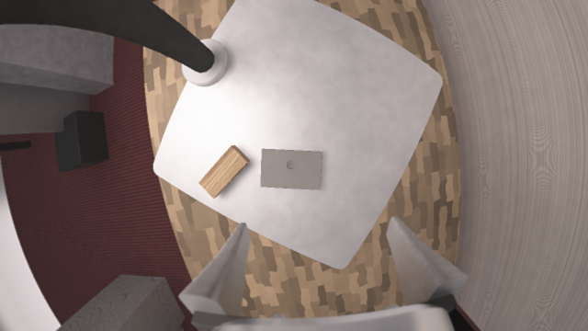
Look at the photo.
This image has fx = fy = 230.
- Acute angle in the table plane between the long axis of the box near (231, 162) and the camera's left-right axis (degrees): 45 deg
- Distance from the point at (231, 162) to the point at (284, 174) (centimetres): 9 cm
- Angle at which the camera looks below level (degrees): 83 deg
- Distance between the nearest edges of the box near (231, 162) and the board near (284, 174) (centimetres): 2 cm
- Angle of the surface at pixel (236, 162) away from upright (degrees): 90 deg
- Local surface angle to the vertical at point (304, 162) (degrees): 90 deg
